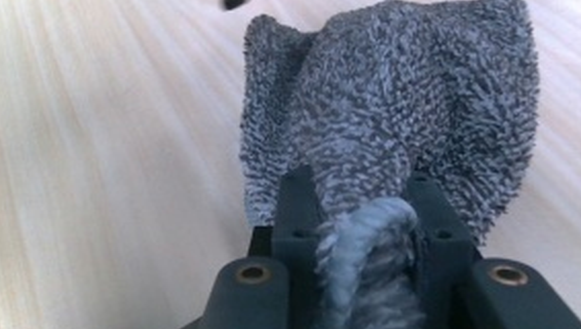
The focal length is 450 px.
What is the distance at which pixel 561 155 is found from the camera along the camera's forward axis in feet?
0.560

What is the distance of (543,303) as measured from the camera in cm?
6.3

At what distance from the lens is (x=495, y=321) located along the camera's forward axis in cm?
6.0

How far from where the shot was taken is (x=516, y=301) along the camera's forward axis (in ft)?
0.207

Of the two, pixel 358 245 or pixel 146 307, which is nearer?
pixel 358 245

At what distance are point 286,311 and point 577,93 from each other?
7.14 inches

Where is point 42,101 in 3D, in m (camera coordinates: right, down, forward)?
(-0.130, -0.033, 0.241)

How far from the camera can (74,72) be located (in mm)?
249

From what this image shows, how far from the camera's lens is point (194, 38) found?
9.72 inches

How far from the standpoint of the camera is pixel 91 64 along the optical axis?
250 millimetres

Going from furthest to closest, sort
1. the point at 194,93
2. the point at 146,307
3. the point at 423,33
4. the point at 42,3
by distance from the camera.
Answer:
the point at 42,3 → the point at 194,93 → the point at 146,307 → the point at 423,33

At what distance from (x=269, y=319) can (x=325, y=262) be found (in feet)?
0.071

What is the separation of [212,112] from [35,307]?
109 millimetres

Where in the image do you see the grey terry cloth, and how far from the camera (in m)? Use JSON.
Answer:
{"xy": [393, 110], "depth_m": 0.095}

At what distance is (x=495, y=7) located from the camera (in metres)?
0.117

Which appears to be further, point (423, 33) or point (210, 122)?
point (210, 122)

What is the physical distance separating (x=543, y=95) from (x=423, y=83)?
0.118 meters

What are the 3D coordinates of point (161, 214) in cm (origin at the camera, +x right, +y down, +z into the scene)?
(-5.4, 2.1, 18.9)
